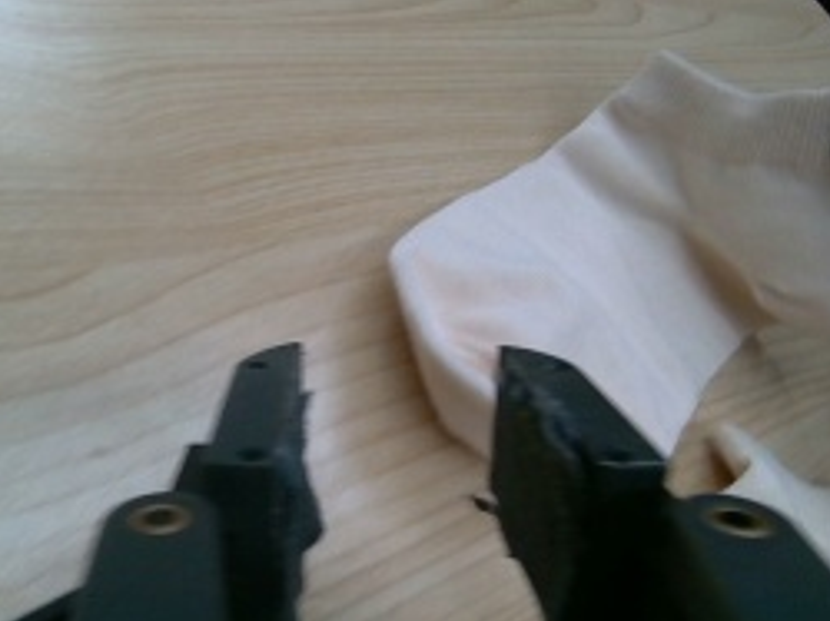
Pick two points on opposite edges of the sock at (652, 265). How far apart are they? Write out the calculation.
True size ≈ 8.1 cm
Edges: (568, 138), (719, 365)
Size in pixels = sqrt((719 - 568)^2 + (365 - 138)^2) = 273 px
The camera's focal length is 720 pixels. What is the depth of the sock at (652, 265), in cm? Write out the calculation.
Distance from the camera = focal length * true size / size in pixels = 720 * 8.1 / 273 = 21.4 cm
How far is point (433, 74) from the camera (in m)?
0.22
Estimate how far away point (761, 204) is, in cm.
20.0
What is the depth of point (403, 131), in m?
0.20
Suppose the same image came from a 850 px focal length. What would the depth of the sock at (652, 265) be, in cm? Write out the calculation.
Distance from the camera = focal length * true size / size in pixels = 850 * 8.1 / 273 = 25.2 cm
